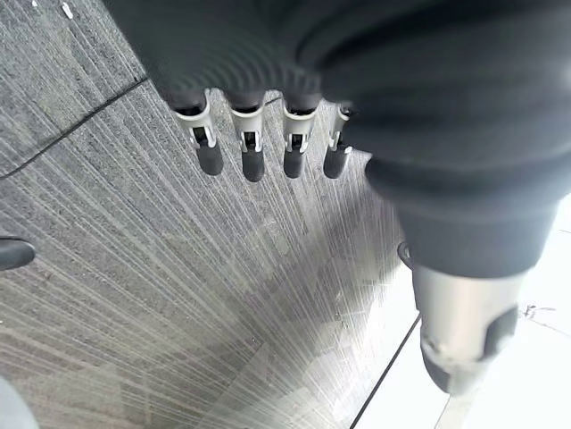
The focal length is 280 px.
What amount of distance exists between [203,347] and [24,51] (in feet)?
3.09

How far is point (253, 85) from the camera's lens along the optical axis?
3.23 inches

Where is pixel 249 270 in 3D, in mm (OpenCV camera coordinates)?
(-153, 147, 1066)

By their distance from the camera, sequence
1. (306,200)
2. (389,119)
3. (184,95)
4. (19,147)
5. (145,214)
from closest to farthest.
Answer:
(389,119) < (184,95) < (19,147) < (145,214) < (306,200)

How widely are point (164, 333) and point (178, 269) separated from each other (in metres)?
0.22

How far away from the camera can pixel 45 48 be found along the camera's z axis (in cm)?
49.9

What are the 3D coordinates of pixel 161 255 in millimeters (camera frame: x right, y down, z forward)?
(-361, 65, 791)

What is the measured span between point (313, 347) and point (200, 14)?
181.9 centimetres

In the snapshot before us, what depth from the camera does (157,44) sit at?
6.7 centimetres

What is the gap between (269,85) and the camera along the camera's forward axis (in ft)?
0.27

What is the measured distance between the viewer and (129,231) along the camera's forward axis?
2.327ft

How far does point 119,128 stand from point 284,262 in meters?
0.78

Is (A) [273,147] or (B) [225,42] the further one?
(A) [273,147]

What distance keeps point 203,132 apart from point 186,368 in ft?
3.52

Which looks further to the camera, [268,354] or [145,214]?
[268,354]

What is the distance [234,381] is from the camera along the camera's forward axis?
48.88 inches

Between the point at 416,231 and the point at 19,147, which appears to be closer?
the point at 416,231

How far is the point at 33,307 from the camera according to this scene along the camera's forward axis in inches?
24.47

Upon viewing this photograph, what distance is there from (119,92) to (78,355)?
2.167 feet

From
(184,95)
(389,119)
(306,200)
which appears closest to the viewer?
(389,119)

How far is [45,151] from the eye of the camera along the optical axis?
54.9cm

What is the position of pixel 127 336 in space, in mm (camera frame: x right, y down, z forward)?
(-464, 299, 801)

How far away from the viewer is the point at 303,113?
0.13m
